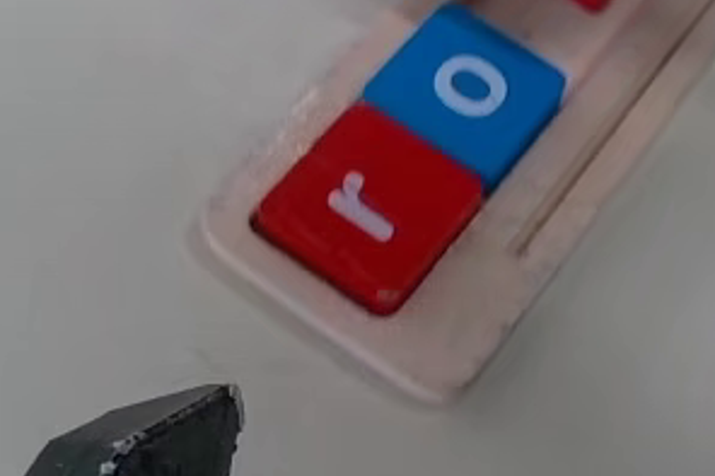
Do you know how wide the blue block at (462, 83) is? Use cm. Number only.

3.3

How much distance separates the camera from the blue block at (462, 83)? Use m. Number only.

0.188

